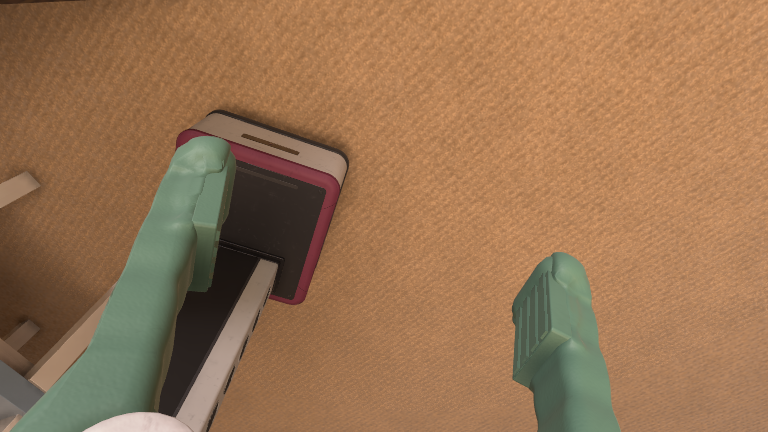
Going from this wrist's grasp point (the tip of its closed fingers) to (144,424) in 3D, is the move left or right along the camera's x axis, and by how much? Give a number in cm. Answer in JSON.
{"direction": "left", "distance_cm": 3.2}

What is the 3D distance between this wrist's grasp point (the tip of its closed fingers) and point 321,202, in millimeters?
840

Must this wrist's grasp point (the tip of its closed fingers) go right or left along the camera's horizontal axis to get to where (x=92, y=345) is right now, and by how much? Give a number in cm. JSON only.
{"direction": "left", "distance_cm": 4.5}

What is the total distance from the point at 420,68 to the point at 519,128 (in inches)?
12.32

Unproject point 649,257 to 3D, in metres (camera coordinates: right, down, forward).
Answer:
(0.837, 0.131, 1.276)

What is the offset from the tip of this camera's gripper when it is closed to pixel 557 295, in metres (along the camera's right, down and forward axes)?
(0.050, 0.018, -0.018)

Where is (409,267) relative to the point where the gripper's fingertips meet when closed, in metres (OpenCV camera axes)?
(0.084, 0.165, 1.207)

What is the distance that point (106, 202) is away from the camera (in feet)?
4.189

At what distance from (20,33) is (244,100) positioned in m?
0.579

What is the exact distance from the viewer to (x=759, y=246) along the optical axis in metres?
1.236

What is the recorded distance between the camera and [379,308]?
1.439 metres

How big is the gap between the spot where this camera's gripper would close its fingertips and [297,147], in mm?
920

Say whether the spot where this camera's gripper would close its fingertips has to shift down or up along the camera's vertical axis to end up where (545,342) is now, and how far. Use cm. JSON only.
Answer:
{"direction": "down", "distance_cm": 2.7}

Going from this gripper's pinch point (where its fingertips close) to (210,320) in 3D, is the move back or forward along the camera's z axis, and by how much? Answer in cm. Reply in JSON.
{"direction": "forward", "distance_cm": 69.1}

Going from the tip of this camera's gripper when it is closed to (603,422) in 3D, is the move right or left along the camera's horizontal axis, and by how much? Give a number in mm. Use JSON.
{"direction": "right", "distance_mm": 45}

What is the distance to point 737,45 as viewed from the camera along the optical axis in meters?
0.967

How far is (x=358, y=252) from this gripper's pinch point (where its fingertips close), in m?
1.196

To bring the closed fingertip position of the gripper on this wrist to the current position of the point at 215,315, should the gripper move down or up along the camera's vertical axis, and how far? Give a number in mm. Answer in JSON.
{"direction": "down", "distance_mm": 201}

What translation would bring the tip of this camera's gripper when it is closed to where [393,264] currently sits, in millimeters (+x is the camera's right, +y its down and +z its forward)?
(31, 155, 1204)

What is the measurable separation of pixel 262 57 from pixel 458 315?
40.67 inches
